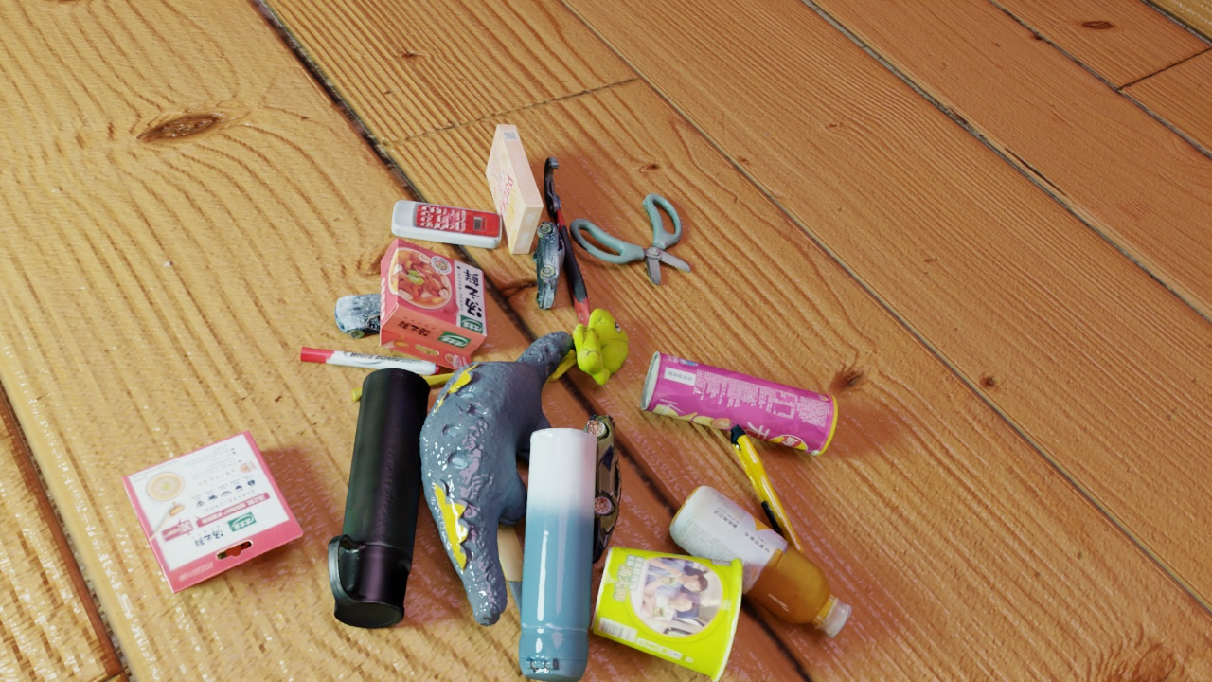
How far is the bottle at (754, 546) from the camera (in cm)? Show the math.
Edge pixels: (682, 506), (846, 623)
True size across the line of sight ~ 20.0 cm
Size in the image = sqrt((846 - 682)**2 + (623 - 506)**2) = 201 px
Focal length ~ 870 px
Distance = focal length * true size / size in the image = 870 * 20.0 / 201 = 86.6 cm
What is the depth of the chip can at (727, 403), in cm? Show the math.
Edge pixels: (644, 379), (835, 428)
True size across the line of sight ~ 22.3 cm
Size in the image = sqrt((835 - 644)**2 + (428 - 379)**2) = 197 px
Distance = focal length * true size / size in the image = 870 * 22.3 / 197 = 98.5 cm
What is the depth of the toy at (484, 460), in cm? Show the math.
Edge pixels: (555, 332), (480, 625)
True size across the line of sight ~ 29.8 cm
Size in the image = sqrt((555 - 480)**2 + (625 - 332)**2) = 302 px
Distance = focal length * true size / size in the image = 870 * 29.8 / 302 = 85.8 cm
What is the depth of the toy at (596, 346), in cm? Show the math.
Edge pixels: (619, 326), (578, 367)
True size across the line of sight ~ 6.7 cm
Size in the image = sqrt((619 - 578)**2 + (367 - 326)**2) = 58 px
Distance = focal length * true size / size in the image = 870 * 6.7 / 58 = 100.5 cm
